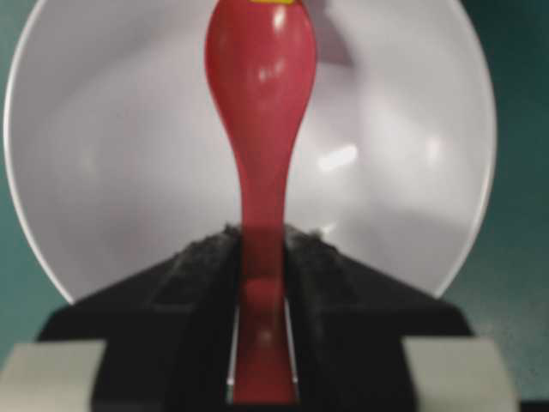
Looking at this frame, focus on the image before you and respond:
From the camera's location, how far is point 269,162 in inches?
6.49

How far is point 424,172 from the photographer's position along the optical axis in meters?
0.20

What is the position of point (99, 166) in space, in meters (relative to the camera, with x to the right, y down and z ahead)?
(-0.067, -0.019, 0.220)

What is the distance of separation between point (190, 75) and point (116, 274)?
0.08 metres

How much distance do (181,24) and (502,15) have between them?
12.2cm

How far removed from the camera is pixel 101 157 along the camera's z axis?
0.22 metres

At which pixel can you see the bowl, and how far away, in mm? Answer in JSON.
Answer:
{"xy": [112, 129], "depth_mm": 221}

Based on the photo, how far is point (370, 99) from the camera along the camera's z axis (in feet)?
0.69

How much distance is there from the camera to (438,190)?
191 millimetres

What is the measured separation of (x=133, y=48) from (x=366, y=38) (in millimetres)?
86

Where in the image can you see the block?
(274, 3)

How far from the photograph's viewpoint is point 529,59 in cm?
21.5

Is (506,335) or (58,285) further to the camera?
(506,335)

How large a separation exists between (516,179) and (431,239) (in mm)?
65

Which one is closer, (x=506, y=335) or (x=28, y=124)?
(x=28, y=124)

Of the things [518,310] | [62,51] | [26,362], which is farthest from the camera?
[518,310]

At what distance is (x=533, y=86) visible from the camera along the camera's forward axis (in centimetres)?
21.8

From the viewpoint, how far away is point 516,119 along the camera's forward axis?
0.22 metres

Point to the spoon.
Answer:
(262,77)

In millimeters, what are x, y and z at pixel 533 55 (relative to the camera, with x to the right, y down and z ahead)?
(101, -61, 215)
